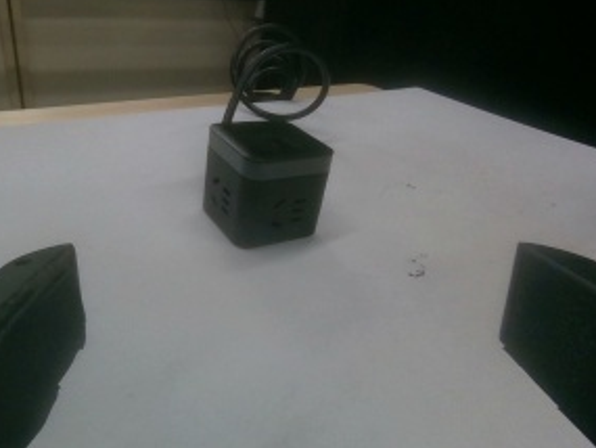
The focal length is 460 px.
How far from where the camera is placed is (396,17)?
3.078 ft

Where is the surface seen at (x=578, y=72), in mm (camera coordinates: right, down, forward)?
(388, -211, 681)

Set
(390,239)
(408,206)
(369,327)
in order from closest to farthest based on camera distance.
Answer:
(369,327)
(390,239)
(408,206)

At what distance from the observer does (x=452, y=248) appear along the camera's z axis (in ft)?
1.041

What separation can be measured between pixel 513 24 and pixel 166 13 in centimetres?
114.7

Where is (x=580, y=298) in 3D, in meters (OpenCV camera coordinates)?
(0.047, 0.013, 0.081)

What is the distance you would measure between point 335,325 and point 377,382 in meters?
0.035

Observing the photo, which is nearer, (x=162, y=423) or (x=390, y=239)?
(x=162, y=423)

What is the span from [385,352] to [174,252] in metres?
0.124

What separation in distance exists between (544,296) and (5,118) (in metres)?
0.484

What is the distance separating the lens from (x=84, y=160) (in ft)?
1.067

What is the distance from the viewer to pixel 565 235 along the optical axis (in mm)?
368

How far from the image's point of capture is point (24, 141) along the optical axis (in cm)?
33.2

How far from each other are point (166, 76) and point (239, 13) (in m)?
0.364

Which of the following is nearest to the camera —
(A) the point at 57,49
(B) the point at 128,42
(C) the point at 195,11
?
(A) the point at 57,49

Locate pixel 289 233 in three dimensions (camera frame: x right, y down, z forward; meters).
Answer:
(-0.006, 0.006, 0.280)

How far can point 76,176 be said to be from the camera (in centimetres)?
30.3

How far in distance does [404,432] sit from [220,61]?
1.734m

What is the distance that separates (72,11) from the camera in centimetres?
130.0

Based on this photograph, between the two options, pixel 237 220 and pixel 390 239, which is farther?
pixel 390 239

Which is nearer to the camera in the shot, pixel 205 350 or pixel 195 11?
pixel 205 350

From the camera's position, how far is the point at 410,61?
92.4 cm

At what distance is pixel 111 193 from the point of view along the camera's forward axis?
0.293 metres
